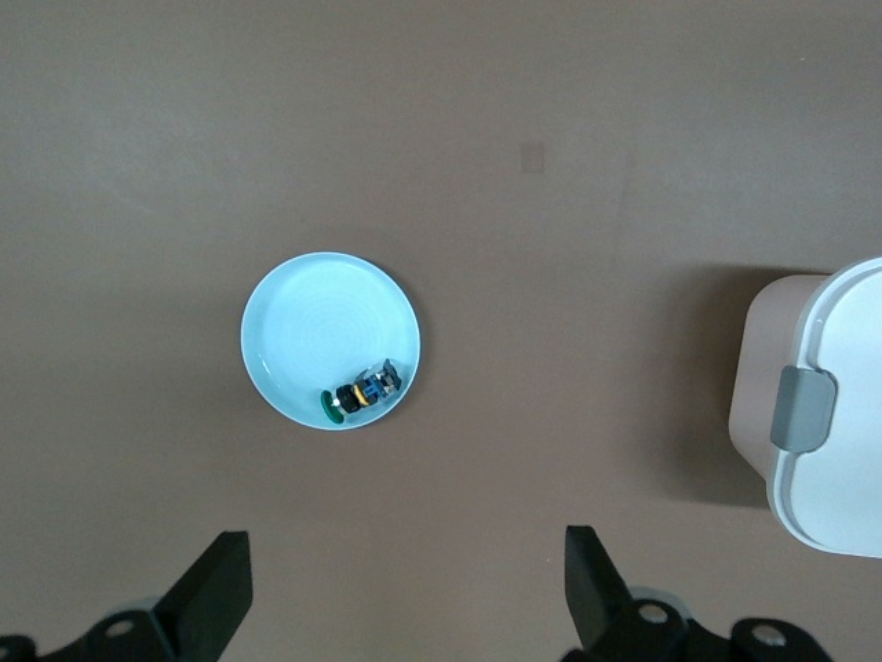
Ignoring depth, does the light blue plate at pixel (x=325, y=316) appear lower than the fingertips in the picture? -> No
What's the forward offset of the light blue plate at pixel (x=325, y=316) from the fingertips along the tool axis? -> 39.8 cm
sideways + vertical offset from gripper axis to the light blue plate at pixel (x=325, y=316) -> Left: 11.5 cm / up: 4.9 cm
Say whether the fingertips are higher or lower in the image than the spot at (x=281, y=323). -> Lower
